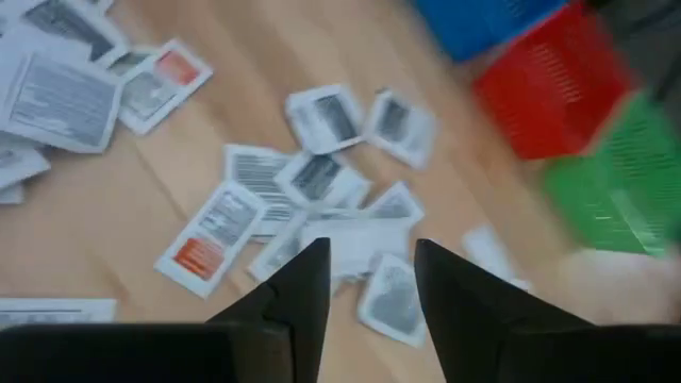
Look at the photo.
1. Check whether the red bin at pixel (561,90) sits less than 70 cm away from the jaw tips.
yep
